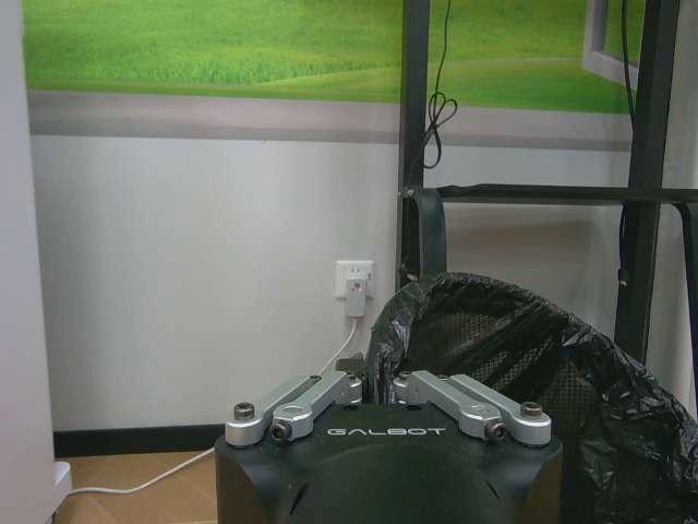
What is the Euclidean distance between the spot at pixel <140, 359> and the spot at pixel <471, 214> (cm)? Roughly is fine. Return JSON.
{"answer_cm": 81}
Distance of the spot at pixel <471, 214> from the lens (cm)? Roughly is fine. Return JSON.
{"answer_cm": 98}
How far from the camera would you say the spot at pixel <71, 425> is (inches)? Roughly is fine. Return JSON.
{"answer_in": 37}
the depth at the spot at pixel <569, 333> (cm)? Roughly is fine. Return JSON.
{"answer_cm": 28}
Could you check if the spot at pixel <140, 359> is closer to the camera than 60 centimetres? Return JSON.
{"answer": false}
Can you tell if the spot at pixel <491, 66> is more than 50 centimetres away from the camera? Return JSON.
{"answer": true}
